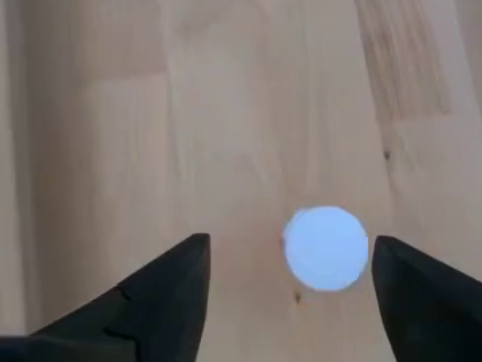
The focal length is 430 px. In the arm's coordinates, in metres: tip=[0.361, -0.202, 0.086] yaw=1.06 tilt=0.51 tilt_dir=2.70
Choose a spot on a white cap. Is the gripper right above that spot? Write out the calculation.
White cap: pixel (326, 240)
Going straight down, the gripper lands at: (289, 257)
Offset right in the picture ≈ 0.012 m
Offset up in the picture ≈ 0.005 m
Picture right, in the arm's axes = (cos(yaw), sin(yaw)) = (cos(1.06), sin(1.06)) = (0.489, 0.872)
Picture up, in the arm's axes = (-sin(yaw), cos(yaw)) = (-0.872, 0.489)
Move = offset right × picture right + offset up × picture up = 0.012 × (0.489, 0.872) + 0.005 × (-0.872, 0.489) = (0.002, 0.013) m
Goal = tip + move = (0.361, -0.202) + (0.002, 0.013) = (0.363, -0.189) m
Distance to move = √(0.002² + 0.013²) = 0.013 m
Lined up (within 0.02 m)? 0.013 < 0.02, so yes
